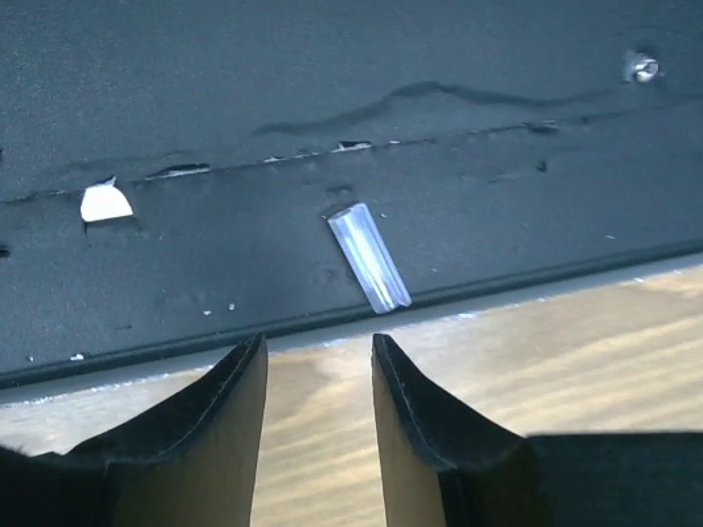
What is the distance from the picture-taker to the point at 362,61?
0.182 metres

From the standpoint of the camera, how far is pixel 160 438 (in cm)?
7.7

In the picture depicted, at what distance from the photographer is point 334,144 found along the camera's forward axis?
0.610 feet

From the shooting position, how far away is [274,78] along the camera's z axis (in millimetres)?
177

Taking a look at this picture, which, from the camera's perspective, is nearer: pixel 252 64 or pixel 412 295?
pixel 252 64

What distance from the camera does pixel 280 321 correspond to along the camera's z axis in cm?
19.5

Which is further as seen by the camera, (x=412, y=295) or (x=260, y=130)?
(x=412, y=295)

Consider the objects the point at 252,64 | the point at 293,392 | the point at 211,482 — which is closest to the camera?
the point at 211,482

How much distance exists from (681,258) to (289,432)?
183 millimetres

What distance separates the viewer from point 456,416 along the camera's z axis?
0.284 feet

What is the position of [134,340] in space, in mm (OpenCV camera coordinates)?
(-79, 28, 185)

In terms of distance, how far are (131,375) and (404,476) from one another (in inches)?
5.65

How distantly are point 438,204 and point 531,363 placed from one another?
0.080 metres

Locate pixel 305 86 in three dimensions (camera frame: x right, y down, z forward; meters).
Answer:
(-0.016, -0.061, 0.180)

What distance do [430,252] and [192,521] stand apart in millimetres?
145

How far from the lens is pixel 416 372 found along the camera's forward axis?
0.110m

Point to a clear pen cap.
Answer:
[370, 261]

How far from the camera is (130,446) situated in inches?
2.88
